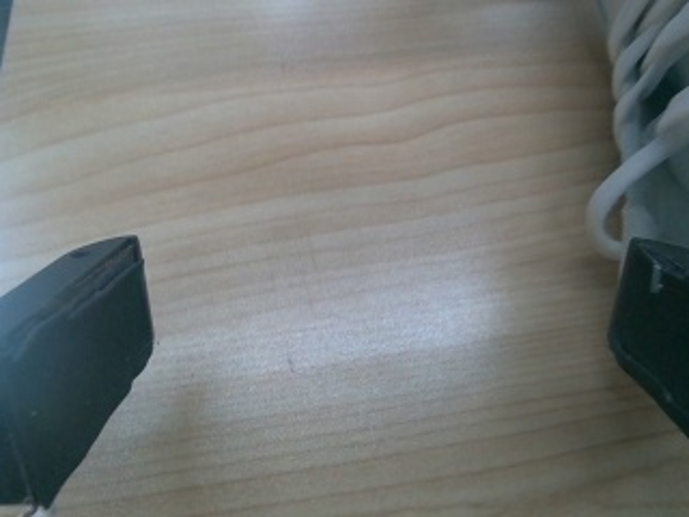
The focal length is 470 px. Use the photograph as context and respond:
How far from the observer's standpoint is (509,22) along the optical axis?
0.193 metres

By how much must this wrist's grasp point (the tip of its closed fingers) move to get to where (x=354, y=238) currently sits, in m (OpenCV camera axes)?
(-0.009, -0.012, 0.023)

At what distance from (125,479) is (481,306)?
3.82 inches

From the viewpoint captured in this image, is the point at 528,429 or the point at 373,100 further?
the point at 373,100

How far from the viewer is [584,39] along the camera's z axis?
19.3 cm

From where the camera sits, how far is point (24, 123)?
0.145 m

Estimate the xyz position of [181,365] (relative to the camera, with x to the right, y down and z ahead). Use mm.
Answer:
(-40, 26, 116)

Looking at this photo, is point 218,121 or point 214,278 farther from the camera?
point 218,121

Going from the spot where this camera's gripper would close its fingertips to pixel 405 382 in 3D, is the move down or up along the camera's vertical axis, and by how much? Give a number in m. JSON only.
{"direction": "down", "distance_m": 0.025}

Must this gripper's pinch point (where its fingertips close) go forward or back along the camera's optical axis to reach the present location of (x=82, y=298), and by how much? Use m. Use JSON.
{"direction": "back", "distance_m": 0.044}

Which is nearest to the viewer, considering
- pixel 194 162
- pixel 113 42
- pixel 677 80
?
pixel 677 80

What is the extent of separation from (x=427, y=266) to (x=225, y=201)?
0.204 feet

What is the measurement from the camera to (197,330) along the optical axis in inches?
4.72

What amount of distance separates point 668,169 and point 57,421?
0.126 metres

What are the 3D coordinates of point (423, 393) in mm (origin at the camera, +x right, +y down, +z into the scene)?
(20, 34, 117)

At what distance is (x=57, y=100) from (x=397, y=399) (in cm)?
14.1

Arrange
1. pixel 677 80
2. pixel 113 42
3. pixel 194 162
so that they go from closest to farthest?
1. pixel 677 80
2. pixel 194 162
3. pixel 113 42

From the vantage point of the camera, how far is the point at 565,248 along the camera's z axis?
14.0 cm

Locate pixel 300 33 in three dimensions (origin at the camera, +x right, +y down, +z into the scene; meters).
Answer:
(-0.017, -0.086, 0.177)

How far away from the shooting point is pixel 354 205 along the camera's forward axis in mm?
141

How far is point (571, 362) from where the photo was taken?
123mm

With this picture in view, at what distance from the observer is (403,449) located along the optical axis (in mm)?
111

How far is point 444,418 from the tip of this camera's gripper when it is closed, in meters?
0.036

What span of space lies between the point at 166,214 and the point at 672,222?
130 millimetres

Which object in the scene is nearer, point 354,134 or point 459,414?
point 459,414

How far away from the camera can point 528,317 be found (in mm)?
128

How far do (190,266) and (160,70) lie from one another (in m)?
0.078
